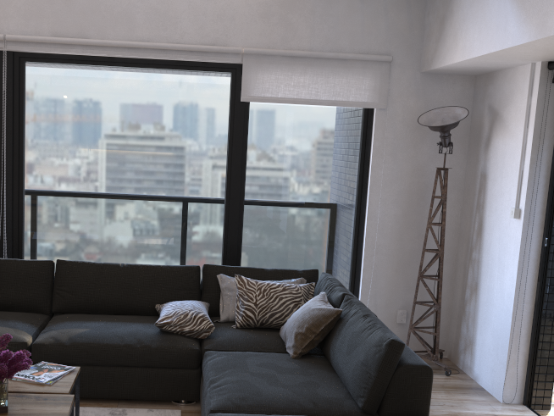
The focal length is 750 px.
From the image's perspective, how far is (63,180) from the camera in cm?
529

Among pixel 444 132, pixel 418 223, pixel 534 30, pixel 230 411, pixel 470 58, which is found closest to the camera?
pixel 230 411

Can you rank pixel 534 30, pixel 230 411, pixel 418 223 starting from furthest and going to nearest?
pixel 418 223 > pixel 534 30 > pixel 230 411

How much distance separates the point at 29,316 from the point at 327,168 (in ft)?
7.66

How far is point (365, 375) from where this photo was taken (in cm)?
338

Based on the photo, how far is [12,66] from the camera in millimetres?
5126

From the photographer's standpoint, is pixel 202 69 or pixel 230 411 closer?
pixel 230 411

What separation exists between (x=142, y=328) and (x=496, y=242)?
232 cm

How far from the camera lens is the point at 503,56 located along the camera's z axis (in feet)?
14.3

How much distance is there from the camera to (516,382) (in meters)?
4.69

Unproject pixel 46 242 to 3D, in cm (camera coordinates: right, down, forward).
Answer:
(-167, 25, 531)

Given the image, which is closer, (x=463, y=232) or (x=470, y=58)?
(x=470, y=58)

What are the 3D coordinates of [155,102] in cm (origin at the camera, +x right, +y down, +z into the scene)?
(-86, -74, 532)

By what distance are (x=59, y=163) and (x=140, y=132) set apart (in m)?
0.61

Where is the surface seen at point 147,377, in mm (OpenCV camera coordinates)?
(-730, 959, 4161)

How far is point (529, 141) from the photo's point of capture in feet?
15.0

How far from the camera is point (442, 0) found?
507cm

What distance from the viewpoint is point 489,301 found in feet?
16.4

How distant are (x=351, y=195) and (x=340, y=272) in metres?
0.57

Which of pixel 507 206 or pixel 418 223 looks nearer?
pixel 507 206

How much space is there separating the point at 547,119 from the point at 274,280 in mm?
1879

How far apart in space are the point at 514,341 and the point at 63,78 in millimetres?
3446

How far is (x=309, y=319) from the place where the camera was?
4115 mm
